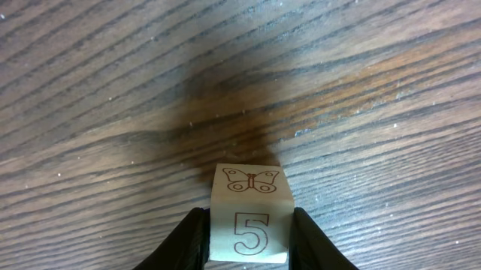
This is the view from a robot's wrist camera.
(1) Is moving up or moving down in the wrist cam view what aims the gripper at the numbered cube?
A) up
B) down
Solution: A
